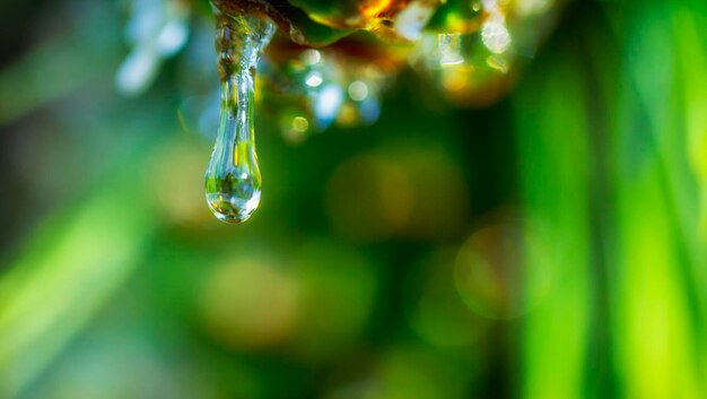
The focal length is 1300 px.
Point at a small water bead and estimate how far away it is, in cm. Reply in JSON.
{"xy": [237, 118], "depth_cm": 11.4}
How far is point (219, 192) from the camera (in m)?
0.114
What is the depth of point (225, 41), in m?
0.108
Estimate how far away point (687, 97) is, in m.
0.150
